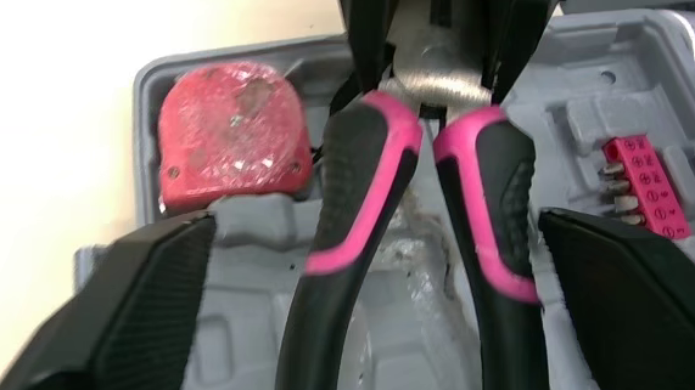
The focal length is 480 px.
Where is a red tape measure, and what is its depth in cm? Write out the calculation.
Location: (234, 137)
Endpoints: (158, 144), (305, 120)
Apparent size = sqrt((305 - 158)^2 + (144 - 120)^2) = 149 px
Physical size: about 5.9 cm
Distance from the camera = focal length * physical size / apparent size = 480 * 5.9 / 149 = 19.0 cm
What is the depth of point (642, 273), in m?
0.07
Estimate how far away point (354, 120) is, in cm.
10.7
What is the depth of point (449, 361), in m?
0.18
